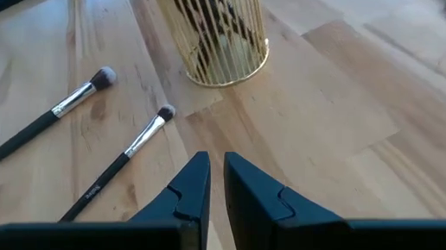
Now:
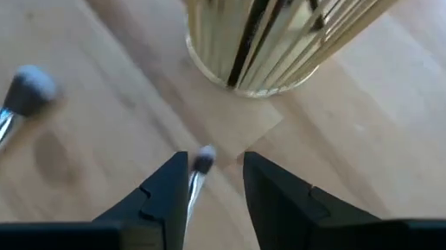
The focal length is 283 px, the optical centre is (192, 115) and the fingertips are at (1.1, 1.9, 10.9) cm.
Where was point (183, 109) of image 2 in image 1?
[169, 92]
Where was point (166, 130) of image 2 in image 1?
[156, 101]
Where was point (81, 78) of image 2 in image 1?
[128, 77]
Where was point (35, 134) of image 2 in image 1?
[97, 99]
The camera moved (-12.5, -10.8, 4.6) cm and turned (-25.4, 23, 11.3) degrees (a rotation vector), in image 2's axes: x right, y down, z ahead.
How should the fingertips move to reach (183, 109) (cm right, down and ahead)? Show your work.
Match in image 1: (169, 92)
Lens distortion: small
With the camera's turn undone = (169, 92) rotated by (25.4, -23, -11.3) degrees = (7, -43)
Disparity in x = 7 - 183 = -176 px
Pixels from centre = 7 - 192 = -185 px
Depth = (focal length × move right - pixels from centre × move ahead) / disparity = (283 × (-12.5) - (-185) × 4.6) / (-176) = (-3537.5 - (-851)) / (-176) = -2686.5 / (-176) = 15.3 cm
Right of the camera = (x - centre x) × depth / focal length = (183 - 192) × 15.3 / 283 = -0.5 cm
Down from the camera = (y - centre y) × depth / focal length = (109 - 115) × 15.3 / 283 = -0.3 cm
Offset = (right, down, depth) - fingertips = (-0.5, -0.3, 15.3) - (1.1, 1.9, 10.9) = (-1.6, -2.2, 4.4) cm
If I closed now, would that point be between the fingertips? no
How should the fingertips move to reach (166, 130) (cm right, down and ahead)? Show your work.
Match in image 1: (156, 101)
Lens distortion: small
With the camera's turn undone = (156, 101) rotated by (25.4, -23, -11.3) degrees = (-8, -28)
Disparity in x = -8 - 166 = -174 px
Pixels from centre = -8 - 192 = -200 px
Depth = (focal length × move right - pixels from centre × move ahead) / disparity = (283 × (-12.5) - (-200) × 4.6) / (-174) = (-3537.5 - (-920)) / (-174) = -2617.5 / (-174) = 15.0 cm
Right of the camera = (x - centre x) × depth / focal length = (166 - 192) × 15.0 / 283 = -1.4 cm
Down from the camera = (y - centre y) × depth / focal length = (130 - 115) × 15.0 / 283 = 0.8 cm
Offset = (right, down, depth) - fingertips = (-1.4, 0.8, 15.0) - (1.1, 1.9, 10.9) = (-2.5, -1.1, 4.1) cm
If I closed now, would that point be between the fingertips? no
